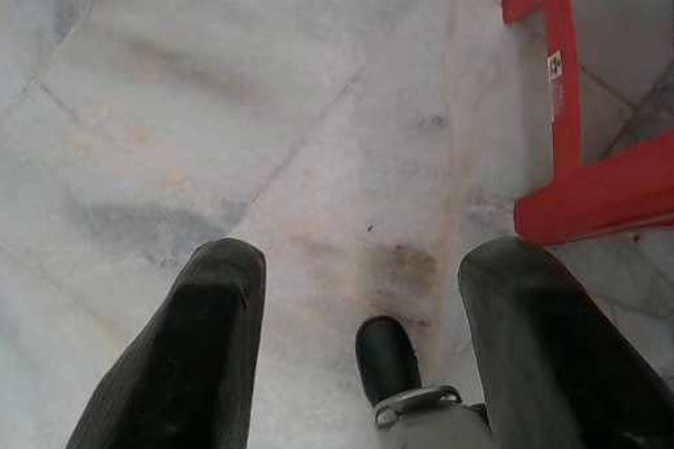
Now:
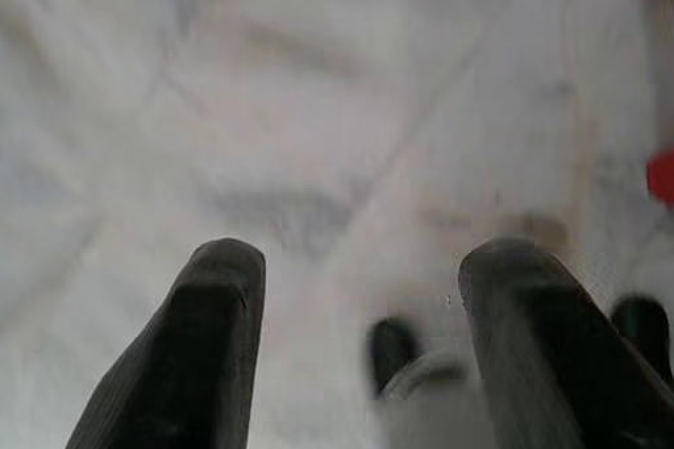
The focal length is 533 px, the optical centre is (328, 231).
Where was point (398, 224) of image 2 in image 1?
[269, 248]
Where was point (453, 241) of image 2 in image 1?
[323, 268]
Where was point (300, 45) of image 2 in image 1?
[181, 60]
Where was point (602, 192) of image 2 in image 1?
[470, 228]
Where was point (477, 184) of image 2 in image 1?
[350, 213]
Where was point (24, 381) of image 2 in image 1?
out of view
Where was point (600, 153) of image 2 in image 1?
[471, 189]
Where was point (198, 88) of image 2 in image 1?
[72, 96]
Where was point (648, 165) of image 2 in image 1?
[516, 203]
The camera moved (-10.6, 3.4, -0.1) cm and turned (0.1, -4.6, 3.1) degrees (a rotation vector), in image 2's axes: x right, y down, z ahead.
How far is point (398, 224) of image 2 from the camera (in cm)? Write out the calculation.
Match in image 1: (269, 248)
Lens distortion: small
Corrected for the turn = (269, 248) rotated by (-0.1, 4.6, -3.1) degrees = (313, 251)
Disparity in x = 313 - 398 = -85 px
Pixels from centre = 313 - 328 = -15 px
Depth = (focal length × move right - pixels from centre × move ahead) / disparity = (533 × (-10.6) - (-15) × (-0.1)) / (-85) = (-5649.8 - 1.5) / (-85) = -5651.3 / (-85) = 66.5 cm
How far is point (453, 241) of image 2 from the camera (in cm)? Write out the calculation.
Match in image 1: (323, 268)
Lens distortion: small
Corrected for the turn = (323, 268) rotated by (-0.1, 4.6, -3.1) degrees = (368, 268)
Disparity in x = 368 - 453 = -85 px
Pixels from centre = 368 - 328 = 40 px
Depth = (focal length × move right - pixels from centre × move ahead) / disparity = (533 × (-10.6) - 40 × (-0.1)) / (-85) = (-5649.8 - (-4)) / (-85) = -5645.8 / (-85) = 66.4 cm
